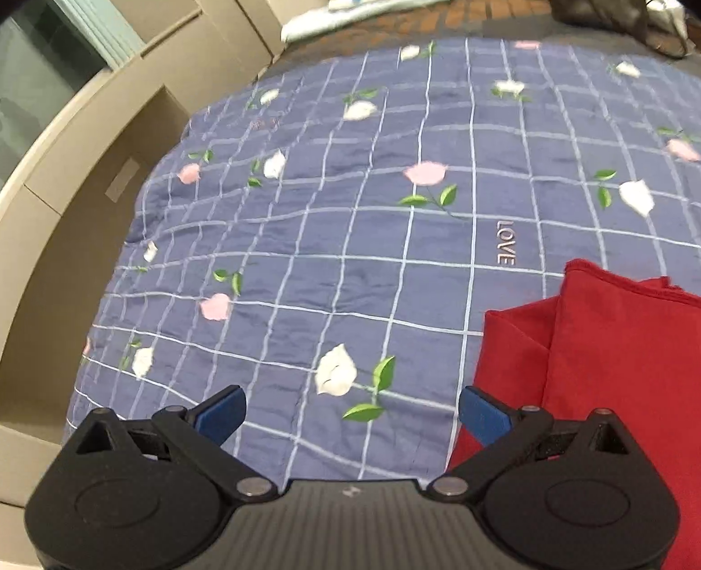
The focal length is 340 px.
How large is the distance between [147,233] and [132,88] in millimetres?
826

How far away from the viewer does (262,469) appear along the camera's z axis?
277 mm

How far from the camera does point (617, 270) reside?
0.803 ft

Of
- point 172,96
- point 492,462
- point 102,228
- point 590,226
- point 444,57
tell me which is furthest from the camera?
point 102,228

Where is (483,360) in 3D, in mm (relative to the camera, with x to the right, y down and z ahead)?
(101, 56, 236)

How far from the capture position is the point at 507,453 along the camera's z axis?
0.067m

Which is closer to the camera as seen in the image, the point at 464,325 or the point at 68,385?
the point at 464,325

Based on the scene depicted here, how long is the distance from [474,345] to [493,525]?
0.235 meters

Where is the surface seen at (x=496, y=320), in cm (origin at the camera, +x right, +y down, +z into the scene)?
(11.4, 2.6, 24.3)

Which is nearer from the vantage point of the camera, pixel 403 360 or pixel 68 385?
pixel 403 360

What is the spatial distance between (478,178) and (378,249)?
14.4 centimetres

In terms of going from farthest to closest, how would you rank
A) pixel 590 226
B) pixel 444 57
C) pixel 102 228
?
1. pixel 102 228
2. pixel 444 57
3. pixel 590 226

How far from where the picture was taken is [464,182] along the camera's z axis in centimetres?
35.7

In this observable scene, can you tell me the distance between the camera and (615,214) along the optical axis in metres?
0.267

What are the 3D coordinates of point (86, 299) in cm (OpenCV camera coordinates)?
(-124.5, 4.2, 122.1)

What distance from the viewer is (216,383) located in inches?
13.65

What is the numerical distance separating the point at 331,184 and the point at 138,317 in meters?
0.371

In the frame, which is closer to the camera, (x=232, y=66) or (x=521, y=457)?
(x=521, y=457)

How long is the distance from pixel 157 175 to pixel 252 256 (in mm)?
384

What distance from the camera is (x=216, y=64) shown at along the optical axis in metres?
1.242

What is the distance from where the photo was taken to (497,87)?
0.409 meters

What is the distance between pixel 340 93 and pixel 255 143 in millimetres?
177

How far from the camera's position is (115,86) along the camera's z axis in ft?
2.748
